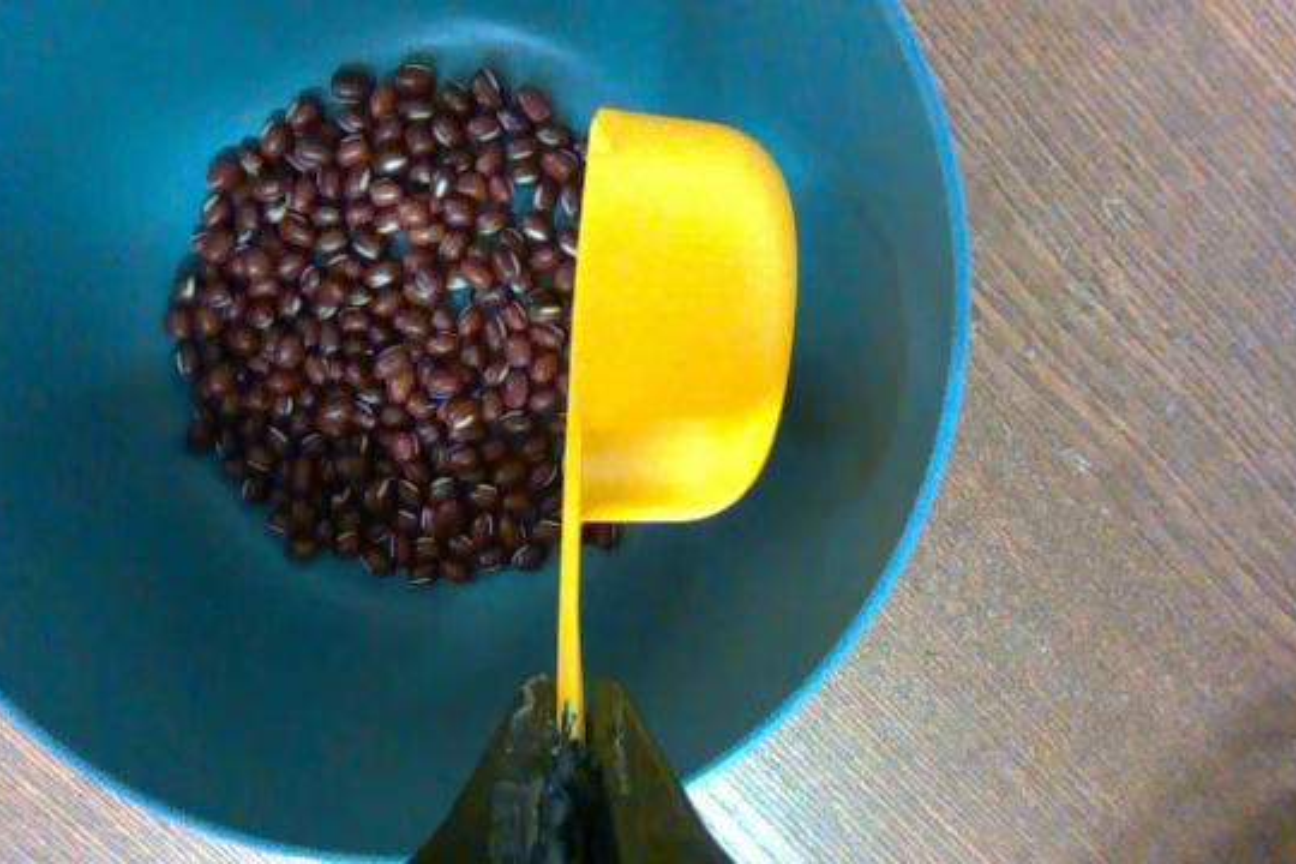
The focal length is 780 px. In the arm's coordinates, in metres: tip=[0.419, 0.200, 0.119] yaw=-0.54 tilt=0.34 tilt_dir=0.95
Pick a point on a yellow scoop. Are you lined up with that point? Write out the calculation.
Yellow scoop: pixel (690, 250)
Going straight down, the gripper lands at: (575, 550)
Offset right in the image ≈ 0.016 m
Offset up in the image ≈ 0.059 m
Image right, in the arm's axes = (cos(yaw), sin(yaw)) = (cos(-0.54), sin(-0.54)) = (0.858, -0.514)
Image up, in the arm's axes = (-sin(yaw), cos(yaw)) = (0.514, 0.858)
Move = offset right × image right + offset up × image up = 0.016 × (0.858, -0.514) + 0.059 × (0.514, 0.858) = (0.044, 0.042) m
Target = tip + move = (0.419, 0.200) + (0.044, 0.042) = (0.463, 0.242) m
Length of the move = √(0.044² + 0.042²) = 0.061 m
Lined up (within 0.02 m)? 0.061 ≥ 0.02, so no
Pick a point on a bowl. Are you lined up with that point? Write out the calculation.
Bowl: pixel (267, 692)
Going straight down, the gripper lands at: (575, 550)
Offset right in the image ≈ -0.058 m
Offset up in the image ≈ -0.020 m
Image right, in the arm's axes = (cos(yaw), sin(yaw)) = (cos(-0.54), sin(-0.54)) = (0.858, -0.514)
Image up, in the arm's axes = (-sin(yaw), cos(yaw)) = (0.514, 0.858)
Move = offset right × image right + offset up × image up = -0.058 × (0.858, -0.514) + (-0.020) × (0.514, 0.858) = (-0.060, 0.013) m
Target = tip + move = (0.419, 0.200) + (-0.060, 0.013) = (0.359, 0.213) m
Length of the move = √((-0.060)² + 0.013²) = 0.061 m
Lined up (within 0.02 m)? 0.061 ≥ 0.02, so no
